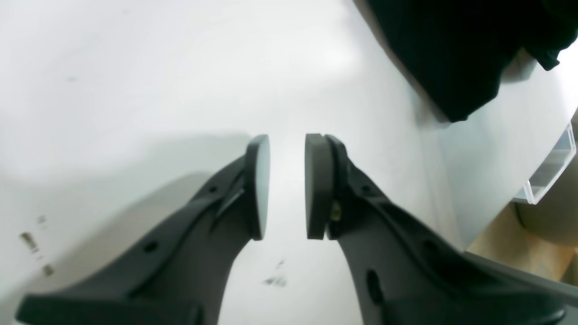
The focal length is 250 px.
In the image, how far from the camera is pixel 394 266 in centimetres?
6.5

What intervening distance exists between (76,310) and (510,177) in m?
0.297

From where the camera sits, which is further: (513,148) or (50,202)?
(513,148)

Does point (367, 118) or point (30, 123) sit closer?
point (30, 123)

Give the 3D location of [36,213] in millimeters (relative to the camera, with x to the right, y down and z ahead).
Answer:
(-120, 23, 112)

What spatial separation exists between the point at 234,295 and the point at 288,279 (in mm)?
33

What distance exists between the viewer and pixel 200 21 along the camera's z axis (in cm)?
13.3

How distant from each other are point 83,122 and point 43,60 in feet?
0.108

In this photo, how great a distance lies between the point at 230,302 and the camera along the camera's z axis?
0.458 feet

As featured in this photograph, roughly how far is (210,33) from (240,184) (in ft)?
0.315

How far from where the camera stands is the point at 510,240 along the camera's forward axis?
1358 millimetres

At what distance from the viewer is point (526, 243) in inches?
55.27

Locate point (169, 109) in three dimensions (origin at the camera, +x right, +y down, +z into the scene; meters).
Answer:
(-0.065, -0.029, 0.128)

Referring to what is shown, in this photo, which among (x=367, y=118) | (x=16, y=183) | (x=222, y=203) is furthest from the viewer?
(x=367, y=118)

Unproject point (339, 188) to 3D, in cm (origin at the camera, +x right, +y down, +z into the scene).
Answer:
(1.7, 0.8, 8.9)

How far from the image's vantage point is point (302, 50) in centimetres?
15.3

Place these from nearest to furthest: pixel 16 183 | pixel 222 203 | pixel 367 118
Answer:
pixel 222 203 < pixel 16 183 < pixel 367 118

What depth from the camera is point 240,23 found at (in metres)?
0.140

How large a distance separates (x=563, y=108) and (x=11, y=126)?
1.419 feet

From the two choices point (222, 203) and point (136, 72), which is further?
point (136, 72)

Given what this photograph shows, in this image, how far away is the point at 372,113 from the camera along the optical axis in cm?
17.0

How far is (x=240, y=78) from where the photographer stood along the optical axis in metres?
0.140

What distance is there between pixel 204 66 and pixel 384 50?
0.122 metres
